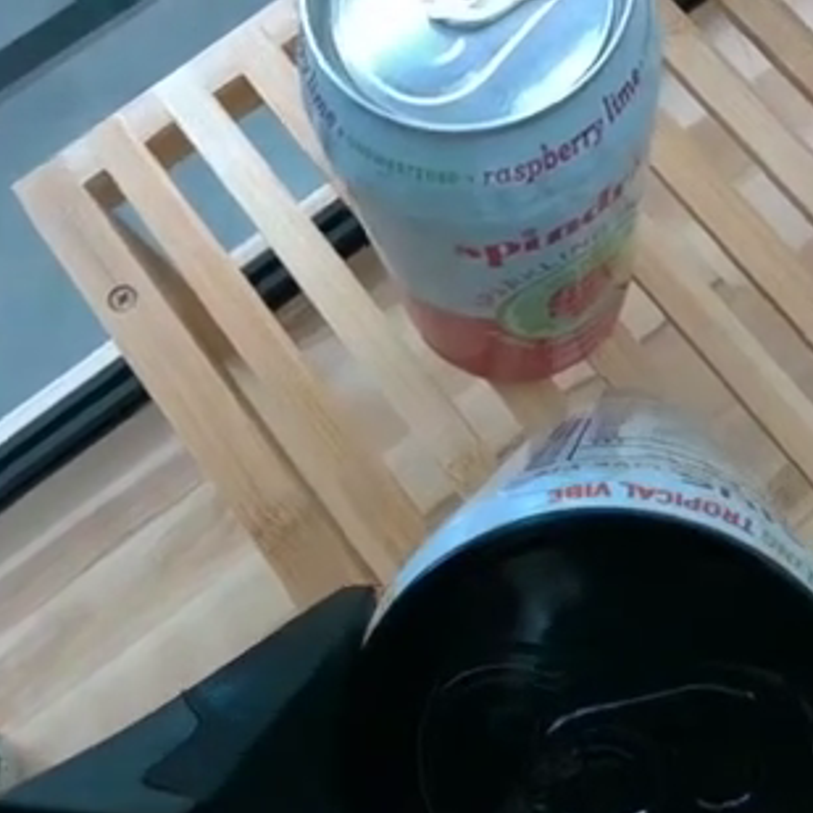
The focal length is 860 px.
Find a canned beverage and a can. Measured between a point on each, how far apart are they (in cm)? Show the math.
Canned beverage: pixel (480, 98), depth ≈ 13.3 cm
Can: pixel (609, 738), depth ≈ 8.6 cm
Difference in the image plane ≈ 8.7 cm
Depth difference = 13.3 − 8.6 = 4.7 cm
Total distance = √(difference in the image plane² + depth difference²) = √(8.7² + 4.7²) = 9.9 cm
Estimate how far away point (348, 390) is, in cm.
25.6
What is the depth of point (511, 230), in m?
0.152
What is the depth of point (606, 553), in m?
0.086
